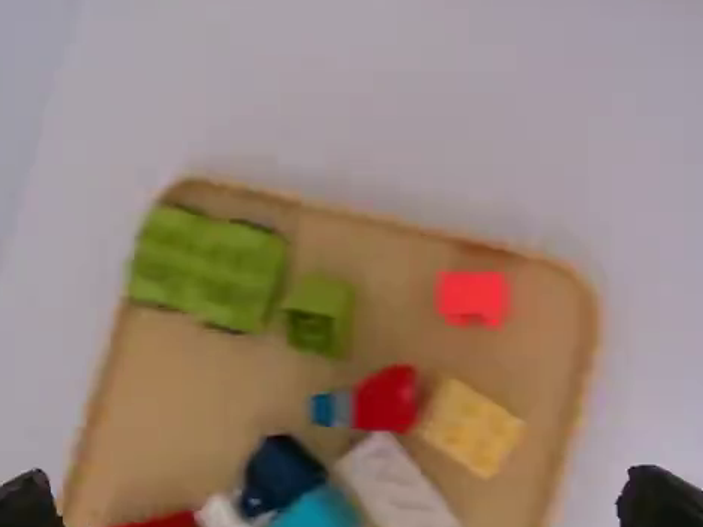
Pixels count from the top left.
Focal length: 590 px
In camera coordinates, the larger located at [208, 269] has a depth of 12.8 in.
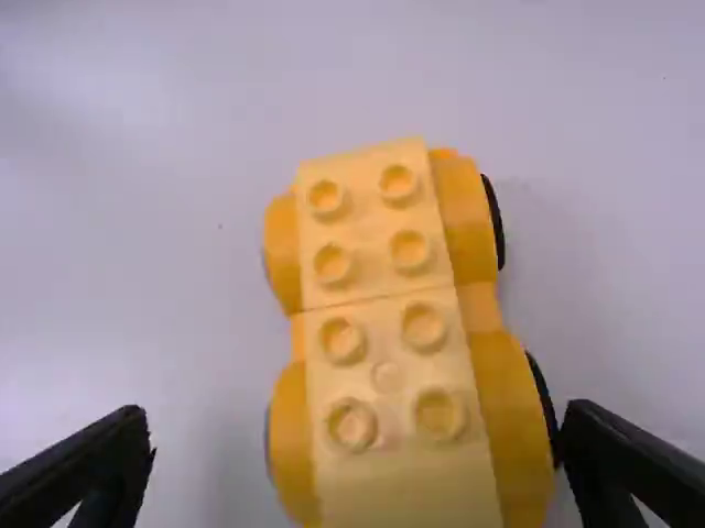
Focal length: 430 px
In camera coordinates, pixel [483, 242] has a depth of 4.0 in.
